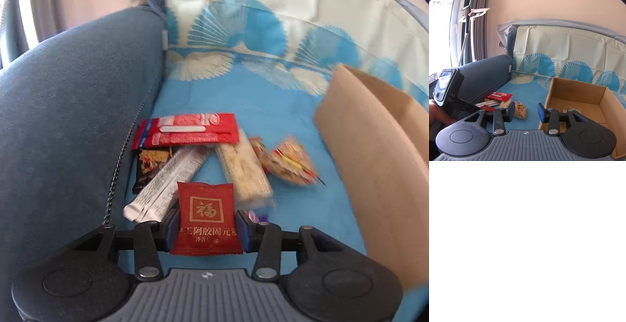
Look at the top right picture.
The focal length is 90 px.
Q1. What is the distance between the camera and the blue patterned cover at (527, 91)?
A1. I'd say 52.7cm.

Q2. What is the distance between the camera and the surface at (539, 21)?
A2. I'd say 59.9cm.

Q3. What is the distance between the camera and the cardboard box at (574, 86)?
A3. I'd say 37.0cm.

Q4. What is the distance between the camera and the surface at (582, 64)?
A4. I'd say 55.7cm.

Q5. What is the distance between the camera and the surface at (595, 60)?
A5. I'd say 51.9cm.

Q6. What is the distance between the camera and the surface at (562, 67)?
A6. I'd say 60.3cm.

